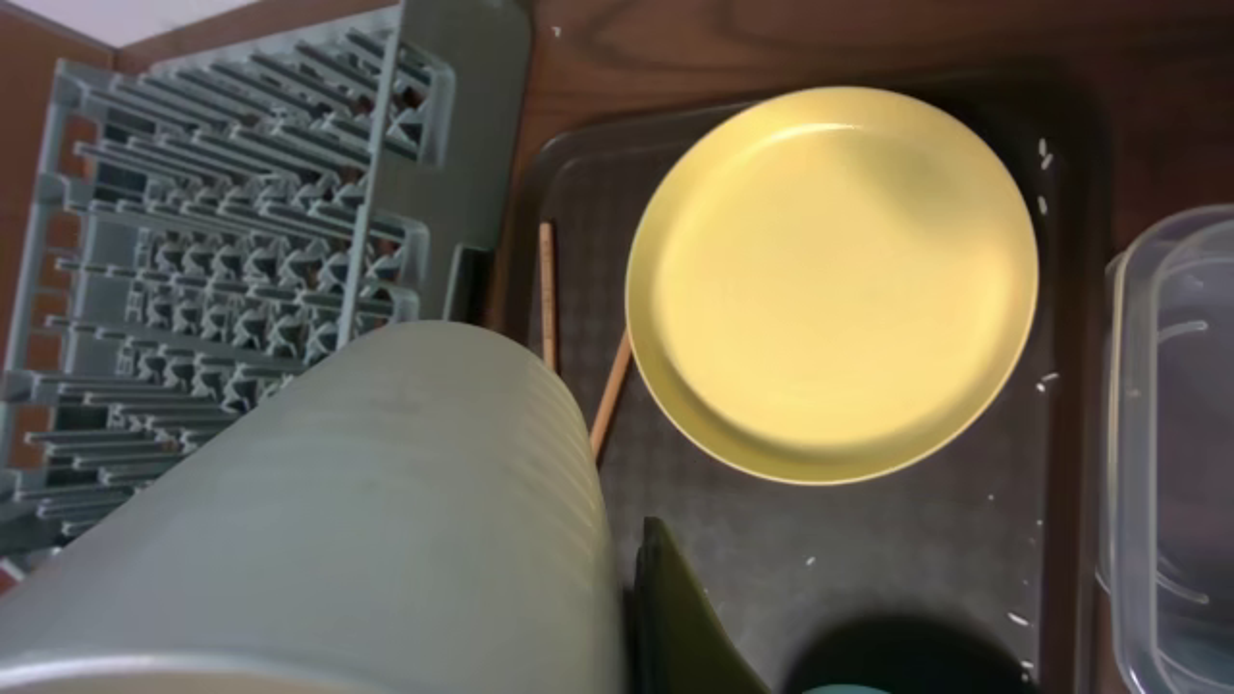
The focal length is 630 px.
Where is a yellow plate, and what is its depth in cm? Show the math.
Position in the image: (833, 276)
Opposite edges: (627, 285), (1036, 285)
Apparent size = 1036 − 627 = 409 px
Actual size ≈ 18.4 cm
Distance = focal length × actual size ÷ apparent size = 630 × 18.4 ÷ 409 = 28.3 cm
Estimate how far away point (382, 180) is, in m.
0.341
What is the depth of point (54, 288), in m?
0.591
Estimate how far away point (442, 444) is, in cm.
7.9
